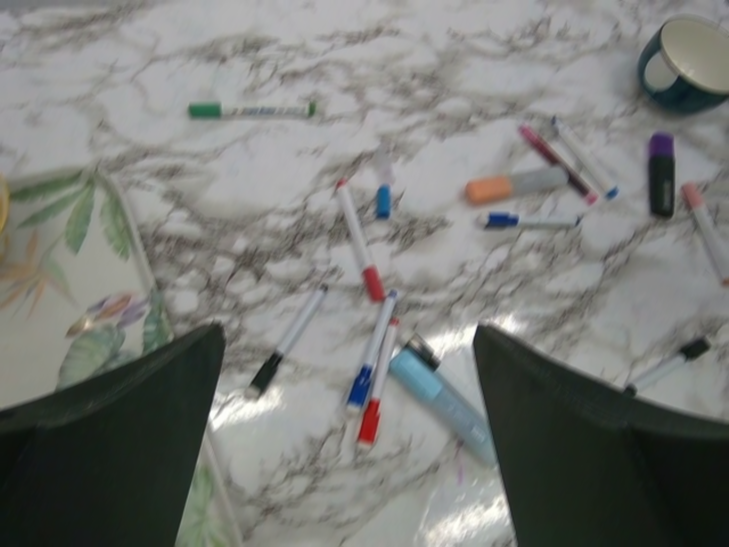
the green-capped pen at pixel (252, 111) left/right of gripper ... left
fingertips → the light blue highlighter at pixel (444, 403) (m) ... 0.24
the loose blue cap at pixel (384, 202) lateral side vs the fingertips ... right
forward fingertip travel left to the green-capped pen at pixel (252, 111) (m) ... 0.33
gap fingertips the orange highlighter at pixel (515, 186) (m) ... 0.36
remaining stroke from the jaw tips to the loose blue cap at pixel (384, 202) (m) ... 0.25
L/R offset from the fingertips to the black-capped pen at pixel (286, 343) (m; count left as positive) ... +0.06
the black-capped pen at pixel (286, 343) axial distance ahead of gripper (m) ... 0.11
